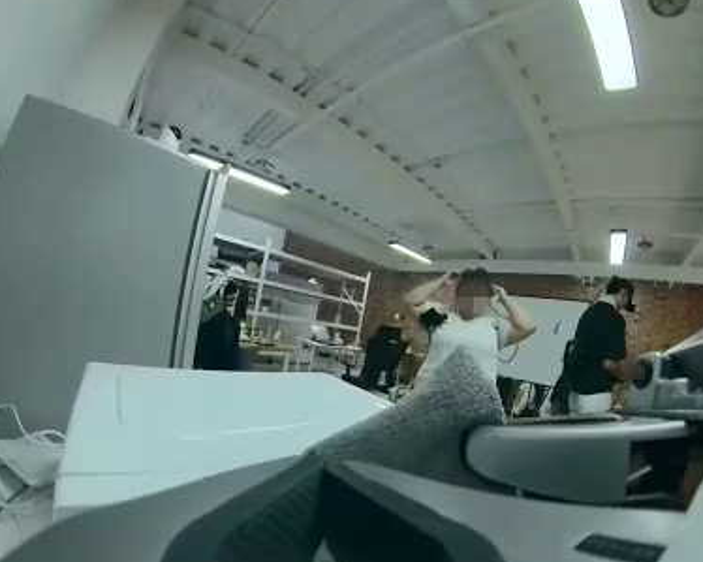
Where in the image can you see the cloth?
(427, 414)

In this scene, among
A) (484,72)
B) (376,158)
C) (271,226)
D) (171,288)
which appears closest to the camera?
(171,288)

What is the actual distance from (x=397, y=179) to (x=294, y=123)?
1425 mm

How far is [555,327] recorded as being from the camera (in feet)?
9.612

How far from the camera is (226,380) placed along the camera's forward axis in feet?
1.411

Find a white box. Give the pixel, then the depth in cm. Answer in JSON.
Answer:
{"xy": [192, 421], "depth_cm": 25.8}

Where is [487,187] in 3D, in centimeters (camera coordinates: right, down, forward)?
(182.6, -127.6, 361.8)

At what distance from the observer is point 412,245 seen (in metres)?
5.399

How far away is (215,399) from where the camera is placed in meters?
0.340

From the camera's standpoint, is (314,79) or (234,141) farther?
(234,141)

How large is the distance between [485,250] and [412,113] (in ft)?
11.906

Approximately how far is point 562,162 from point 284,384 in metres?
3.614

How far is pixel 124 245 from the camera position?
611 millimetres

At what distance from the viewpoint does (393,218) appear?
5299 millimetres

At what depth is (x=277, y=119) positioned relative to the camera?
290.2 centimetres

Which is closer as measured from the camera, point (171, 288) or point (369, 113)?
point (171, 288)

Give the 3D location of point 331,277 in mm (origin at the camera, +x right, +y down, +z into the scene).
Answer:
(-369, -76, 5342)

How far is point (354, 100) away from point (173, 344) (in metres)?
2.683

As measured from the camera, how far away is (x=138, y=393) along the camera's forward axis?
0.279 meters
